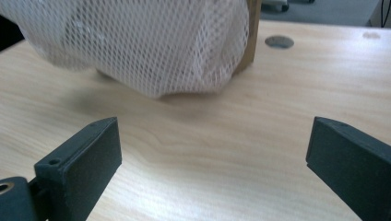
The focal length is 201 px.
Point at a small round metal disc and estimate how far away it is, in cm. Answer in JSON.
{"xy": [279, 41], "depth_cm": 35.8}
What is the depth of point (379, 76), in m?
0.269
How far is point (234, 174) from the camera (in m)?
0.195
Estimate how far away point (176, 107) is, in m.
0.266
